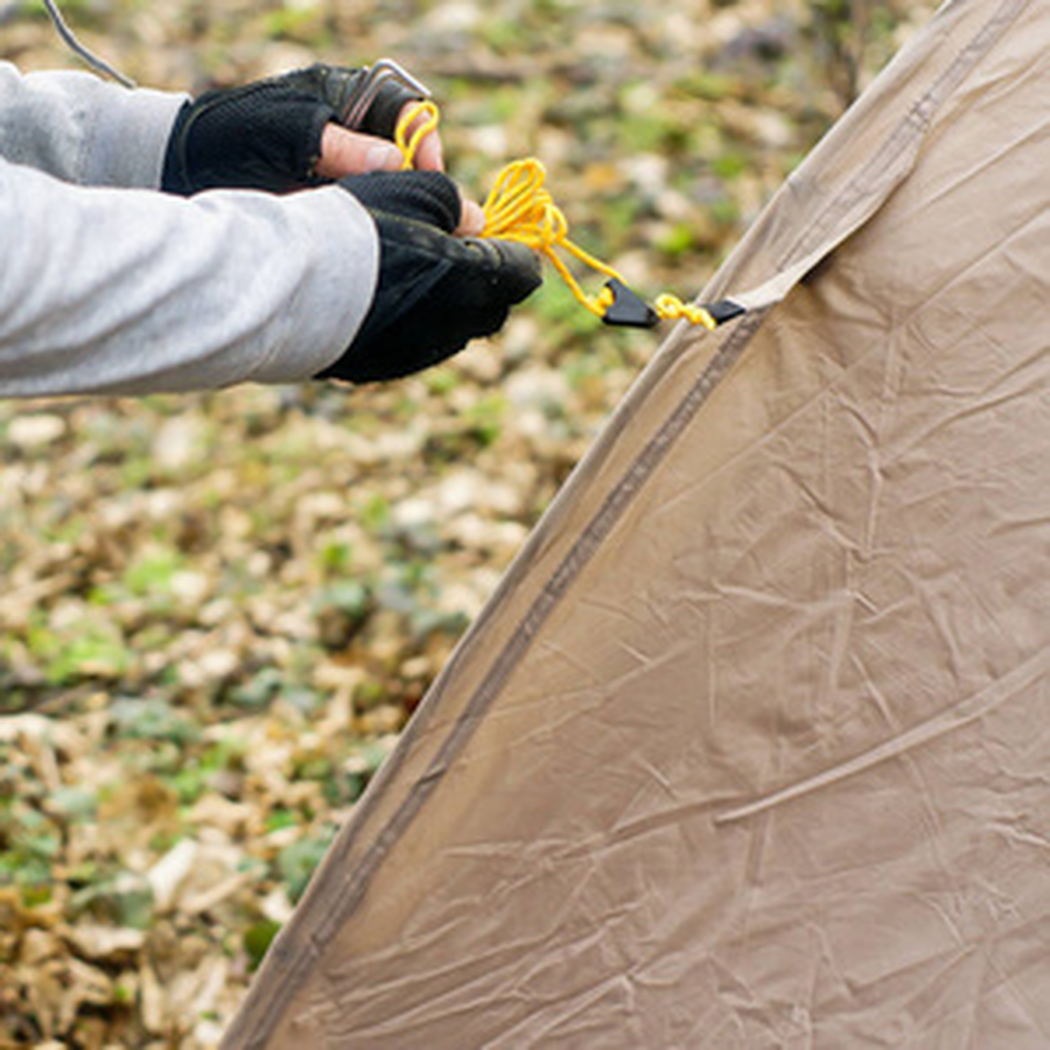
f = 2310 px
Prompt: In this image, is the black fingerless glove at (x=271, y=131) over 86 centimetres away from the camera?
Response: Yep.

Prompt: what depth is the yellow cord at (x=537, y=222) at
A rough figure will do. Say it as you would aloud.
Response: One hundred forty centimetres.

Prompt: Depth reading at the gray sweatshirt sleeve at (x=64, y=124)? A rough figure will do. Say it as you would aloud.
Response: One hundred forty-two centimetres.

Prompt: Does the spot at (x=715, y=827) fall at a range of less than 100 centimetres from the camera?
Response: Nope.

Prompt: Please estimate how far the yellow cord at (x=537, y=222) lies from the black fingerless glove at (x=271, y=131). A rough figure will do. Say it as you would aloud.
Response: Seventeen centimetres.

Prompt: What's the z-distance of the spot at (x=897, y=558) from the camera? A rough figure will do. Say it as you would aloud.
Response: One hundred thirty-one centimetres.

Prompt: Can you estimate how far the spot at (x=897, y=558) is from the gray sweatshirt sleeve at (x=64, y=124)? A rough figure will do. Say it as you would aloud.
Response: Fifty-six centimetres.

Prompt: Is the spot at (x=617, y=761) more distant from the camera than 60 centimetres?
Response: Yep.

